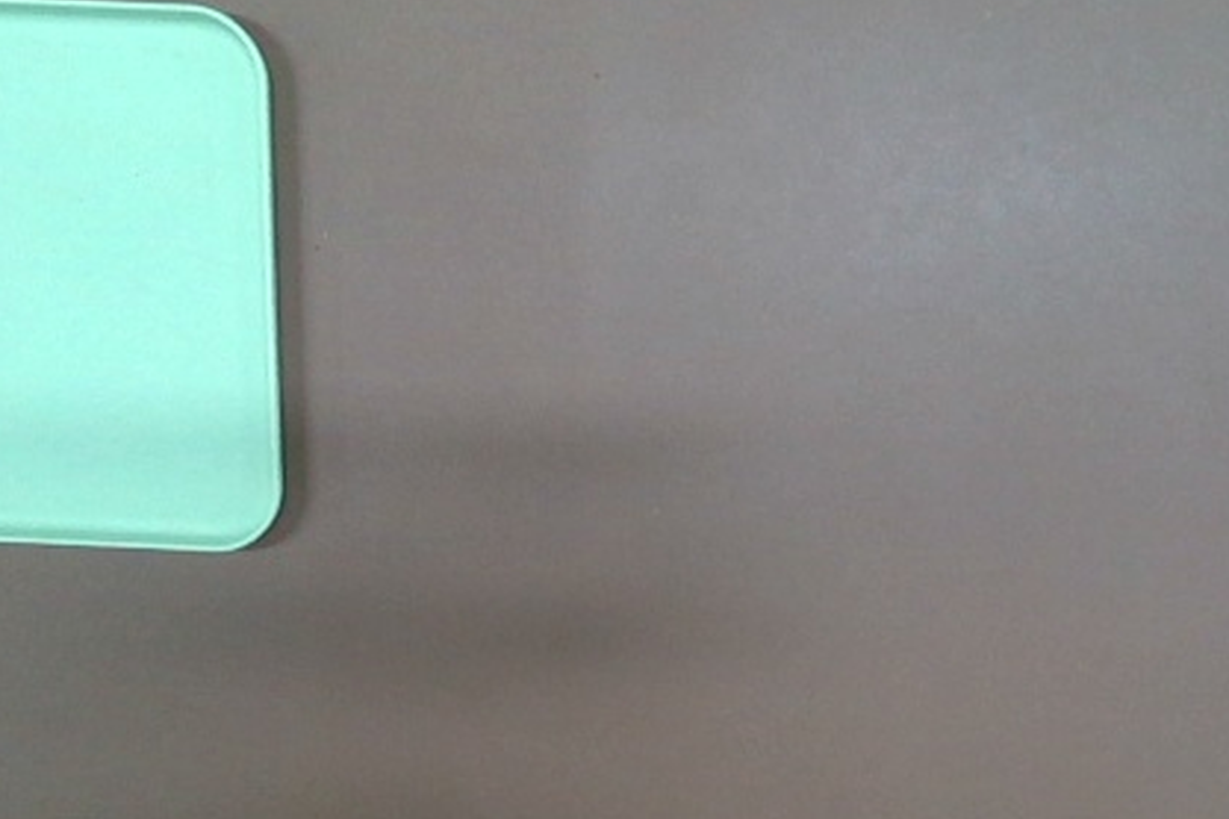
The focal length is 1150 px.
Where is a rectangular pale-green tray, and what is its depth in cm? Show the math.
Pixel: (36, 178)
Edge pixels: (38, 1), (38, 540)
Span in pixels = 540 - 1 = 539 px
True span ~ 26.6 cm
Depth = focal length * true span / span in pixels = 1150 * 26.6 / 539 = 56.8 cm
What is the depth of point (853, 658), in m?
0.60
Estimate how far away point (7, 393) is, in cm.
57.8
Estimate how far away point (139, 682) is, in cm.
61.2
